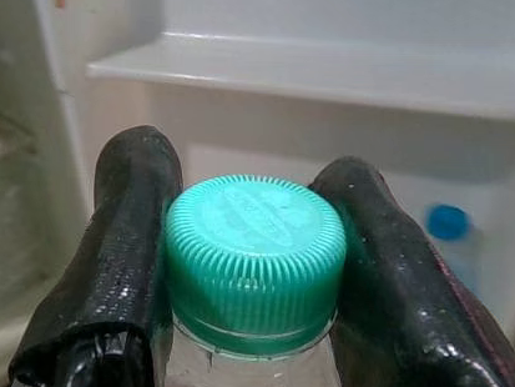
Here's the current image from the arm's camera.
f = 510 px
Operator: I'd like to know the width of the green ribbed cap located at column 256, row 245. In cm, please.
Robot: 2.5 centimeters wide.
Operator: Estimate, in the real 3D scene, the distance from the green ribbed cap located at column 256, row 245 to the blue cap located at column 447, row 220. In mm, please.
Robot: 329 millimeters
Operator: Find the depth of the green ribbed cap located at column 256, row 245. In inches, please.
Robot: The green ribbed cap located at column 256, row 245 sits about 2.8 inches away.
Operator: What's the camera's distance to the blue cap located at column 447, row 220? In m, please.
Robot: About 0.356 meters from the camera.
